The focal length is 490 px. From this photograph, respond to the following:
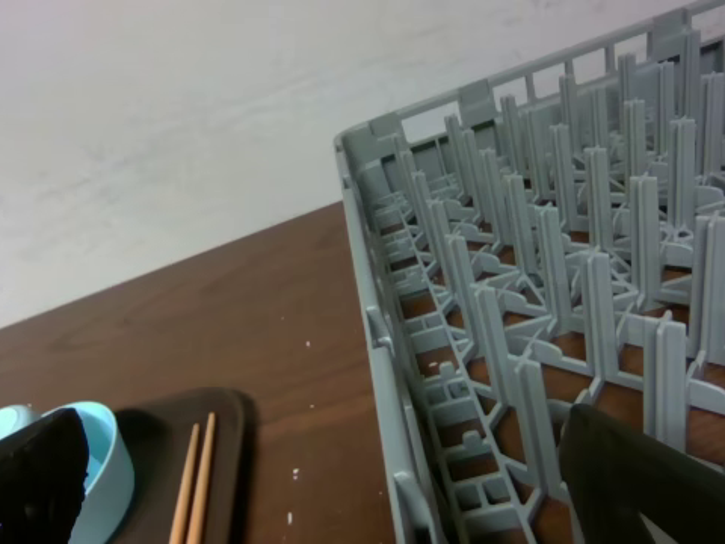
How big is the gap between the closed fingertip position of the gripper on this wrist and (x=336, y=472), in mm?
212

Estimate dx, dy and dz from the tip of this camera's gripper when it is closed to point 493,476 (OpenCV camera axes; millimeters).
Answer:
(73, 65, 150)

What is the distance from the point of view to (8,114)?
19.65 inches

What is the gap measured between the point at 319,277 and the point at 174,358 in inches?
6.15

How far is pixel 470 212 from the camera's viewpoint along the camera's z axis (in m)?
0.47

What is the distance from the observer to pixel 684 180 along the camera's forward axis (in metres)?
0.34

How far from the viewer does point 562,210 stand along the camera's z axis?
0.40m

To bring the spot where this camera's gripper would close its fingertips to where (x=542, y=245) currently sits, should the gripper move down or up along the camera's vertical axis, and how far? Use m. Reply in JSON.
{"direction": "up", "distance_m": 0.050}

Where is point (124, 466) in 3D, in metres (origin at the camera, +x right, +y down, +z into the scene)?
(-0.153, 0.125, 0.301)

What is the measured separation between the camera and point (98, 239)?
1.914 feet

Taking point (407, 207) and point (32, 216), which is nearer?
point (407, 207)

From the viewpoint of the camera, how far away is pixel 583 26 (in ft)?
1.84

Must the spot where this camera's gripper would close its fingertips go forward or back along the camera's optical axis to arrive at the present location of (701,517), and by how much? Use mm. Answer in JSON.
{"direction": "back", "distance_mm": 27}

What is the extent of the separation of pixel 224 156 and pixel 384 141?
0.622ft

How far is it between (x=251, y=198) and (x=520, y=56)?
1.140 feet

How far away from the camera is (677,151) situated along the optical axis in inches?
13.19

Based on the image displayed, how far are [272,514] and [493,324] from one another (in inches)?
6.44

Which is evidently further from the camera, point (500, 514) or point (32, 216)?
point (32, 216)

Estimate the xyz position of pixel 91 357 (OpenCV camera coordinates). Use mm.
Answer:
(-282, 89, 482)

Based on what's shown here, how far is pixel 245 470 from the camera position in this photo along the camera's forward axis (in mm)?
309

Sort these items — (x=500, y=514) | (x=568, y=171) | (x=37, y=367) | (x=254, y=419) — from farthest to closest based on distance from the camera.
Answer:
(x=37, y=367), (x=568, y=171), (x=254, y=419), (x=500, y=514)

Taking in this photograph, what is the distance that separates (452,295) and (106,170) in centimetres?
42.8

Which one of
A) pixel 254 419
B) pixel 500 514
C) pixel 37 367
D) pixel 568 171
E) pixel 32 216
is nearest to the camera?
pixel 500 514

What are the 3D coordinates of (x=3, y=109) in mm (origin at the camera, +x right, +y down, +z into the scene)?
(-393, -179, 496)

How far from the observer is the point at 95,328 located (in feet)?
1.75

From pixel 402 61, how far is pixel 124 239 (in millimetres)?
395

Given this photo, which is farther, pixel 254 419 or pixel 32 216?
pixel 32 216
